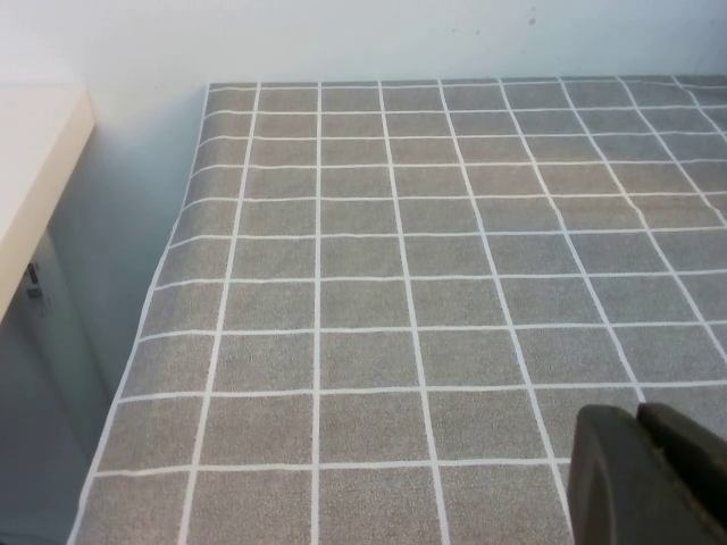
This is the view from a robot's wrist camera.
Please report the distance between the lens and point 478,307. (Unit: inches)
14.1 inches

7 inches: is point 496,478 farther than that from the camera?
yes

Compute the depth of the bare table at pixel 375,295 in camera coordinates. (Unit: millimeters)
362 millimeters

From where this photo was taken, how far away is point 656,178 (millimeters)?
460 millimeters

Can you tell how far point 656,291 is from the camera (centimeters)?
37.3 centimeters

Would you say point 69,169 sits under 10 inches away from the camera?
no

